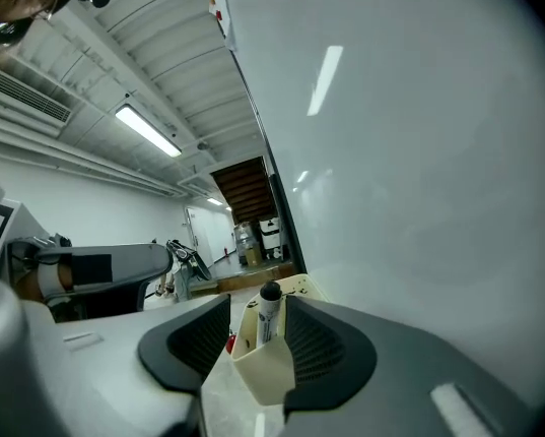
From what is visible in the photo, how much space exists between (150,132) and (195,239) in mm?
2963

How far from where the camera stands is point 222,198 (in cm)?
418.3

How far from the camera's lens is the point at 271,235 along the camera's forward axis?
343.7 centimetres

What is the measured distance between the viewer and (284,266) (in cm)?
275.7

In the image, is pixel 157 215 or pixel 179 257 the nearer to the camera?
pixel 179 257

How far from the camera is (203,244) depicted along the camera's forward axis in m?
4.042

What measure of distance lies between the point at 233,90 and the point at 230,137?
972mm

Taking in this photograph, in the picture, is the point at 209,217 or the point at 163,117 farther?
the point at 209,217

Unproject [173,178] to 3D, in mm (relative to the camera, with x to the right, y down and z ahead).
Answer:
(-2214, -927, 2979)

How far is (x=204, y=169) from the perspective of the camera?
2799 mm

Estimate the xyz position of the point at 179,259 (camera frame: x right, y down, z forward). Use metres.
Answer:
(-1.147, 0.505, 1.643)

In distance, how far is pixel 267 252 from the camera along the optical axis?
3.384m

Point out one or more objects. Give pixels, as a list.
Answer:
- marker [268,314]
- holder [263,371]

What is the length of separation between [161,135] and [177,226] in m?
2.371

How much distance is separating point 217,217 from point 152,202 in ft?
7.313

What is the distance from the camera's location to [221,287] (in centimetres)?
279.2

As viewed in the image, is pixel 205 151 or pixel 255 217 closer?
pixel 205 151

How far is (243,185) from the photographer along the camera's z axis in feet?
12.273
